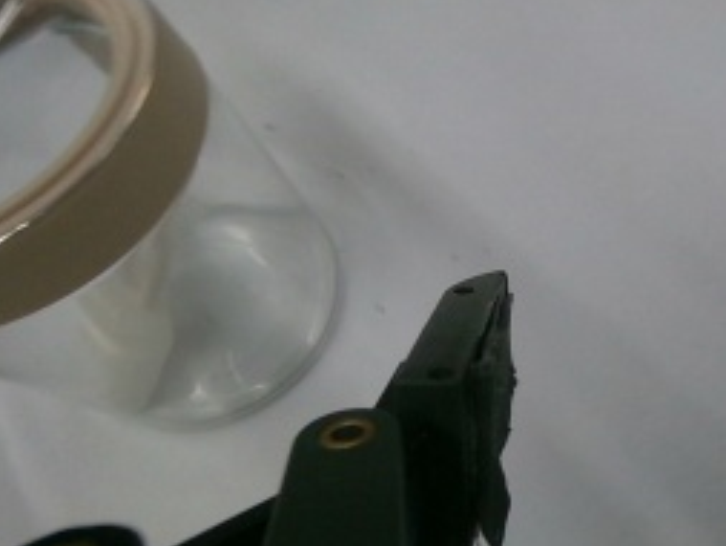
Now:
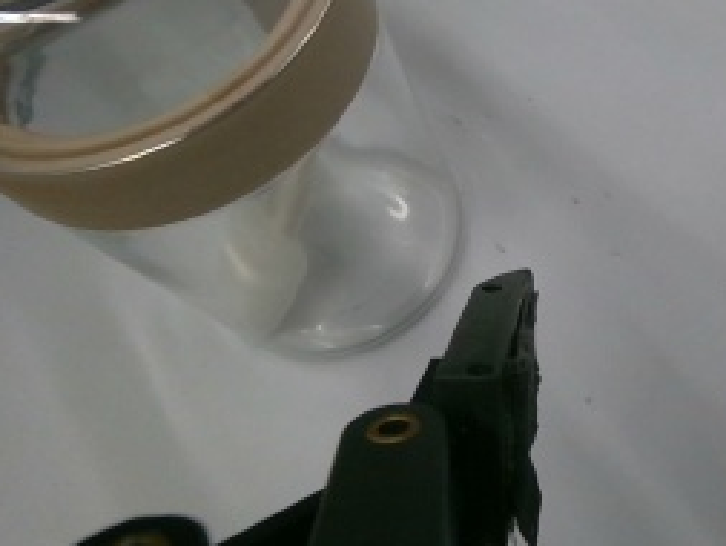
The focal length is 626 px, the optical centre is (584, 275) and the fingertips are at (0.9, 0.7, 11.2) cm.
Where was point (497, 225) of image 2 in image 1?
[379, 283]
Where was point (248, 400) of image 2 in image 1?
[121, 477]
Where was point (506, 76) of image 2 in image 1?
[388, 128]
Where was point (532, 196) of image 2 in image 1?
[412, 252]
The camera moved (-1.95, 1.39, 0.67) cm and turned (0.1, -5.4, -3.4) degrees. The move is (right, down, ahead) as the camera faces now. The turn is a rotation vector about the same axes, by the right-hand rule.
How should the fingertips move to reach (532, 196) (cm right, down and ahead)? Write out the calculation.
In image 1: (412, 252)
Lens distortion: small
With the camera's turn undone = (412, 252) rotated by (-0.1, 5.4, 3.4) degrees = (476, 245)
Parallax in x = 476 − 532 = -56 px
Pixels from centre = 476 − 584 = -108 px
Depth = (focal length × move right − pixels from centre × move ahead) ÷ parallax = (626 × (-1.95) − (-108) × 0.67) ÷ (-56) = (-1220.7 − (-72.36)) ÷ (-56) = -1148.34 ÷ (-56) = 20.5 cm
Right of the camera = (x − centre x) × depth ÷ focal length = (532 − 584) × 20.5 ÷ 626 = -1.7 cm
Down from the camera = (y − centre y) × depth ÷ focal length = (196 − 275) × 20.5 ÷ 626 = -2.6 cm
From the fingertips = (right, down, depth) − fingertips = (-1.7, -2.6, 20.5) − (0.9, 0.7, 11.2) = (-2.6, -3.3, 9.3) cm
Between the fingers? no
